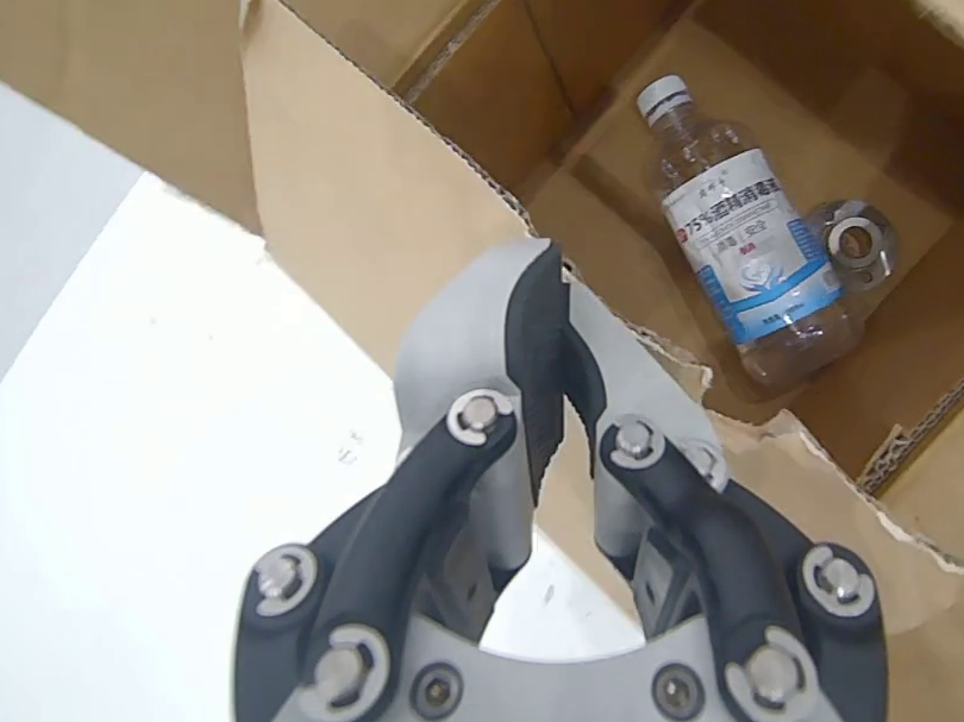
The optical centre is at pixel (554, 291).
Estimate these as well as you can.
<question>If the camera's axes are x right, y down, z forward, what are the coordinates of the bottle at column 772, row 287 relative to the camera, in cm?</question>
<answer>(10.5, -0.2, 28.7)</answer>
